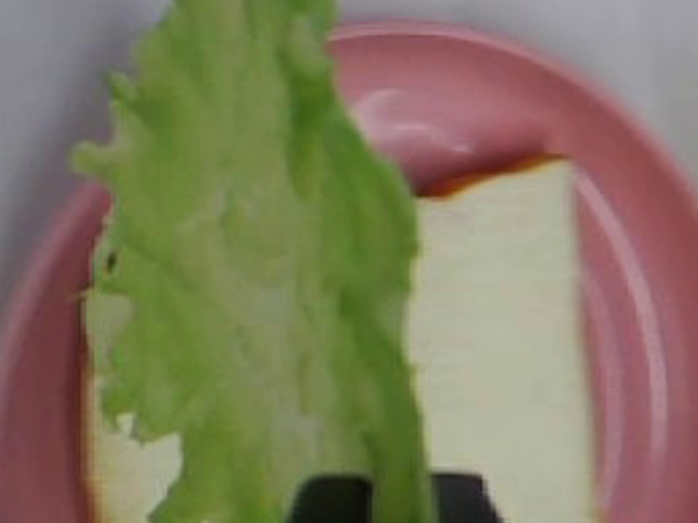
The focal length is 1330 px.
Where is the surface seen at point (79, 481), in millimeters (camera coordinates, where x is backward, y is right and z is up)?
(-308, -61, -50)

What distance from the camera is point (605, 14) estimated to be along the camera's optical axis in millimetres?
381

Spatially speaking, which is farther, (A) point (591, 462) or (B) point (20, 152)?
(A) point (591, 462)

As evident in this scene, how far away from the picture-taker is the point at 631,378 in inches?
14.67

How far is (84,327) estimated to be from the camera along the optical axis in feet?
1.01

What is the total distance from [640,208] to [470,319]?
64mm

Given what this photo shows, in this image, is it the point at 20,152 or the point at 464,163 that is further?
the point at 464,163

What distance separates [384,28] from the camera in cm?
31.8

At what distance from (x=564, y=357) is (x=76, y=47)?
0.474 ft

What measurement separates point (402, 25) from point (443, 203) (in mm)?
45

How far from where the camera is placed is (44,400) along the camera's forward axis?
30.0 cm

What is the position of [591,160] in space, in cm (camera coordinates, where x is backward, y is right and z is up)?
(-35.6, 6.5, 2.7)

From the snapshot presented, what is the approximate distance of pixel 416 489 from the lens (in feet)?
0.36

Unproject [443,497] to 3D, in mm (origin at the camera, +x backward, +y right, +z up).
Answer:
(-111, 8, -20)

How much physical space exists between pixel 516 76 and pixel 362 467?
0.23 metres

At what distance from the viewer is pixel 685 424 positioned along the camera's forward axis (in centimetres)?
37.4

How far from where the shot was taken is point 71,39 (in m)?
0.32

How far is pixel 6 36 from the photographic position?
1.032 feet

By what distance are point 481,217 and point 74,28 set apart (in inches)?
4.33

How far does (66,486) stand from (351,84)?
4.67 inches
